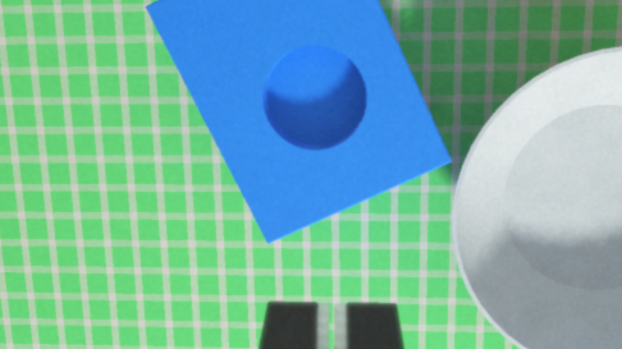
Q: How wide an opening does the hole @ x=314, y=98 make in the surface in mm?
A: Around 31 mm
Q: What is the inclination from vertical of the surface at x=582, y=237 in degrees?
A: Around 90°
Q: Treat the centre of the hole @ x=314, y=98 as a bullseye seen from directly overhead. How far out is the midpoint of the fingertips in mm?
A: Around 40 mm
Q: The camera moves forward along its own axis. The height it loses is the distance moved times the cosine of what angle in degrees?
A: Around 13°
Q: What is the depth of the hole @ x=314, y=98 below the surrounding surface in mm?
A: Around 9 mm
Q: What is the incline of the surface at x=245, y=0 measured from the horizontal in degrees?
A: Around 0°
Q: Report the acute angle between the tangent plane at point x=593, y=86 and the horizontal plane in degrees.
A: Around 45°
